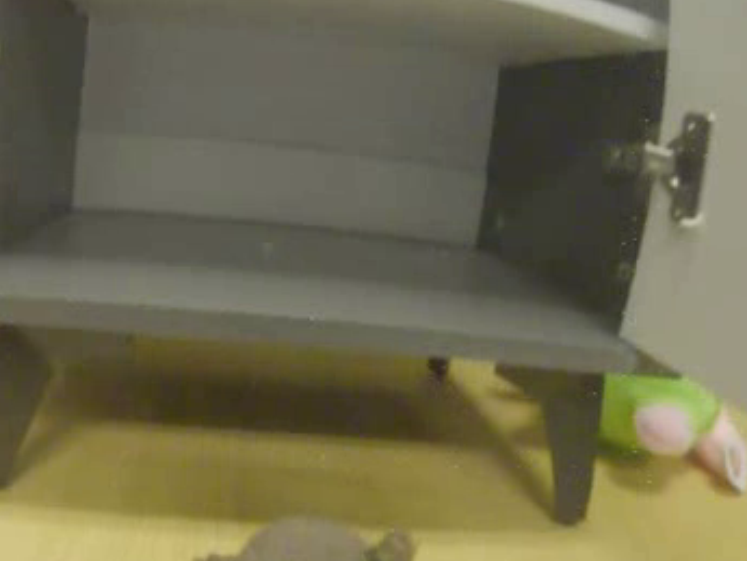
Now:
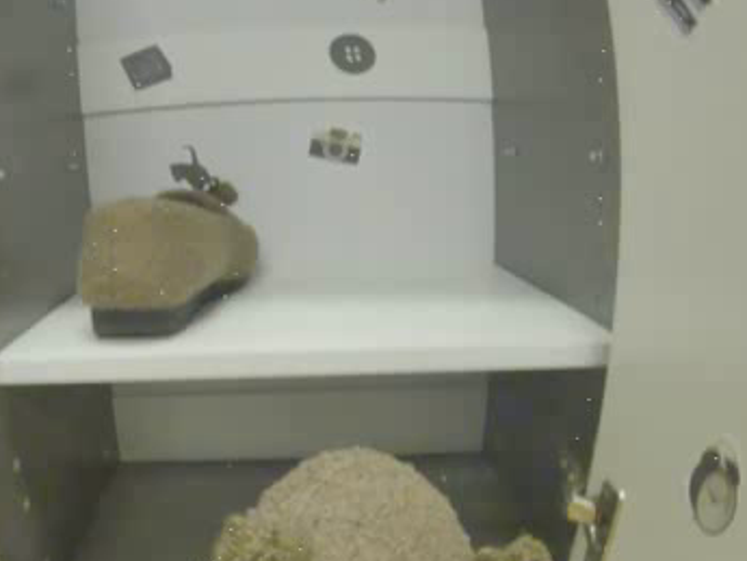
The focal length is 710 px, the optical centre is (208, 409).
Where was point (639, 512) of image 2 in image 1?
[731, 134]
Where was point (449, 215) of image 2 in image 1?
hidden
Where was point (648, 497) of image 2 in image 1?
[739, 114]
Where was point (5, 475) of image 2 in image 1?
out of view
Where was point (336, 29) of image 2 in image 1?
out of view
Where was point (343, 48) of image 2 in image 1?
out of view
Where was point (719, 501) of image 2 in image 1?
out of view
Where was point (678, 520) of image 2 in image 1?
out of view
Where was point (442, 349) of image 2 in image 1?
out of view
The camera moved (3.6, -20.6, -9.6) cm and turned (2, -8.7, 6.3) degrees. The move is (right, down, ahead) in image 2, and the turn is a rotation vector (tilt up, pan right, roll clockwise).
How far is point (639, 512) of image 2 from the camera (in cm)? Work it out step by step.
Same point in image 1: (731, 134)
Lens distortion: too large to triangulate
Depth by eye: about 28.3 cm
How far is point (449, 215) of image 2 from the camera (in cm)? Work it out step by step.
Same point in image 1: hidden, so can't triangulate
Depth by eye: about 54.3 cm
